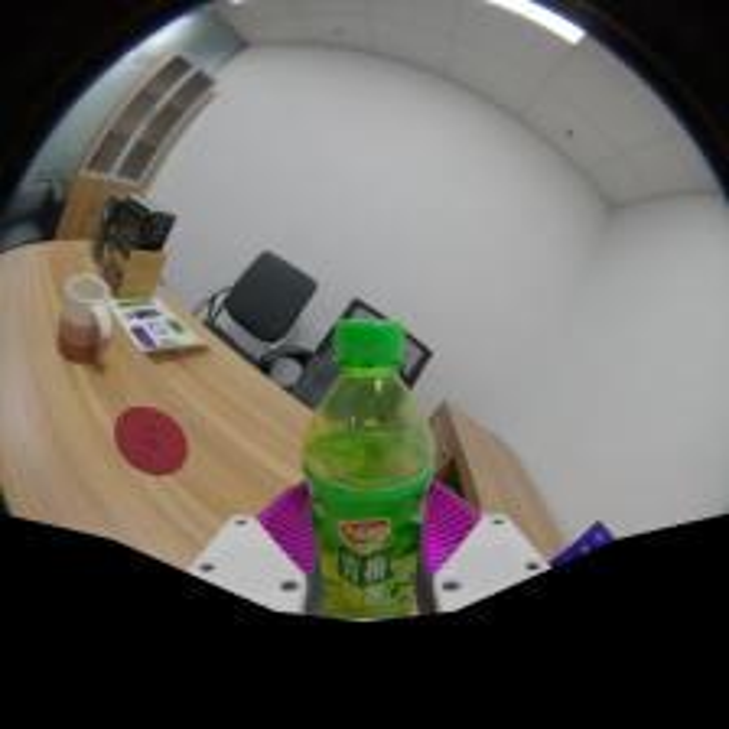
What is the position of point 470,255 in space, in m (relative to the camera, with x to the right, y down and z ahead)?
(0.540, -0.558, 1.335)

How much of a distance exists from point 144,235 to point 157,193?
1.98 metres

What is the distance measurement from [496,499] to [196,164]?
7.972 feet

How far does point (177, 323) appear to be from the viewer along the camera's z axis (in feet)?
1.37

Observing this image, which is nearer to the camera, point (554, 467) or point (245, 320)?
point (554, 467)

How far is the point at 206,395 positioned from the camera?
13.30 inches

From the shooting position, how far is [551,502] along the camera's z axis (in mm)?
781

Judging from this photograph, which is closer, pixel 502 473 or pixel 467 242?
pixel 502 473

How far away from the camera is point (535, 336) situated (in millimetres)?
1376

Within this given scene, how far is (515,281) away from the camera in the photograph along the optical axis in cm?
133.4

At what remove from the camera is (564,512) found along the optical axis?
0.69m

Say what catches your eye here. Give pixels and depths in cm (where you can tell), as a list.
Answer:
- dark box (131, 235)
- round red coaster (151, 431): 22.4 cm
- paper cup (86, 314)
- wooden table (196, 424): 28.4 cm
- green plastic bottle (366, 457): 9.1 cm

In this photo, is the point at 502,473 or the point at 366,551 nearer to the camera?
the point at 366,551

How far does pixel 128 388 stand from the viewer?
240mm

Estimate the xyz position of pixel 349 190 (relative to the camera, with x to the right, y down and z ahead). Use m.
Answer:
(-0.088, -0.924, 1.321)

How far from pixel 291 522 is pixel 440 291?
1.43m

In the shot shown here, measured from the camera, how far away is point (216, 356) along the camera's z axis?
1.421ft

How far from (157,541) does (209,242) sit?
5.802ft
